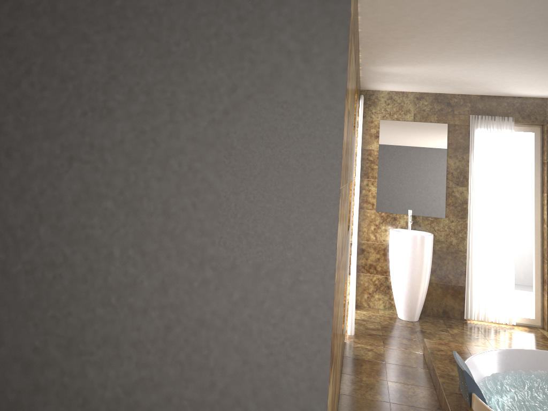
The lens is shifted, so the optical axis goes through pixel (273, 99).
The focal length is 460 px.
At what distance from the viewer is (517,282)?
7.28 metres

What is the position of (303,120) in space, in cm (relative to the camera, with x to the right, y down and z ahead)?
(12, 8, 185)

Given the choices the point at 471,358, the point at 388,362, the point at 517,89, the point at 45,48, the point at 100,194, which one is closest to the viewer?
the point at 100,194

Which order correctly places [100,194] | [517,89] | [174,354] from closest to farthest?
[174,354] → [100,194] → [517,89]

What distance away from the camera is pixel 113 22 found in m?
2.08

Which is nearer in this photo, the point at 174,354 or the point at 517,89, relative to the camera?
the point at 174,354

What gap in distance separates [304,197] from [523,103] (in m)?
4.42

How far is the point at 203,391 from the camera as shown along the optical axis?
5.76ft

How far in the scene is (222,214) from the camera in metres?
1.85

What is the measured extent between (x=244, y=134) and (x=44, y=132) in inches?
36.2

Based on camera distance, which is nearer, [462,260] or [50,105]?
[50,105]

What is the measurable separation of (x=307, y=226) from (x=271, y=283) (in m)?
0.26

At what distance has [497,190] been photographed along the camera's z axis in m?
5.17

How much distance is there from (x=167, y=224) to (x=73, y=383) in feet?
2.40

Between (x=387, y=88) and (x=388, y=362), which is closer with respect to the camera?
(x=388, y=362)

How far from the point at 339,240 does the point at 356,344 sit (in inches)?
109

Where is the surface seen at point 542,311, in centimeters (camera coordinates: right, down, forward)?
(291, 230, 502)

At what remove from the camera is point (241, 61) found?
1932 mm

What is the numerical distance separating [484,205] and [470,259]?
61 centimetres

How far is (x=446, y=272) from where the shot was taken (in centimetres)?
515

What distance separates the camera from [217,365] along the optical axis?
1760 millimetres

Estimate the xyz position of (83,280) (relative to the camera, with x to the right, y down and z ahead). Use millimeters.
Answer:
(-787, 748, 1912)

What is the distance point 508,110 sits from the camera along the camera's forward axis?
17.4ft
